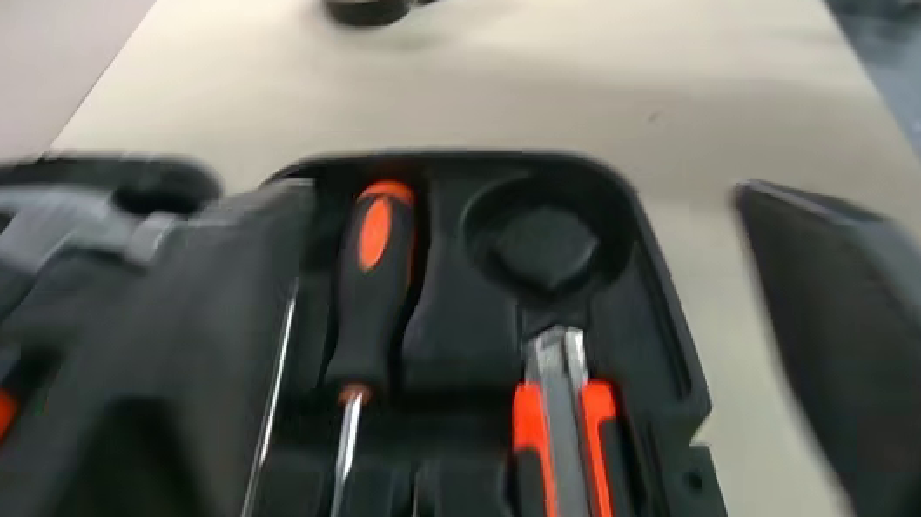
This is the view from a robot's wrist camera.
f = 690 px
### Estimate the empty round pocket's real width, not how big it looks in the image. I need it in cm. Tell me briefly.
The width of the empty round pocket is 5.5 cm.

### please estimate depth for the empty round pocket
I need it in cm. Tell me briefly.
Seen from the camera, the empty round pocket lies at a depth of 23.8 cm.

